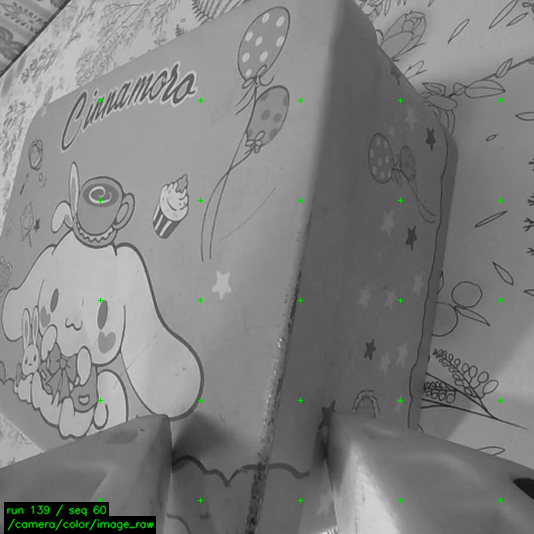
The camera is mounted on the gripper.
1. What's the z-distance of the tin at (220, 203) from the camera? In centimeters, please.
about 9.9 cm
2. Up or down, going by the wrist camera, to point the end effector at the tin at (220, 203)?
up
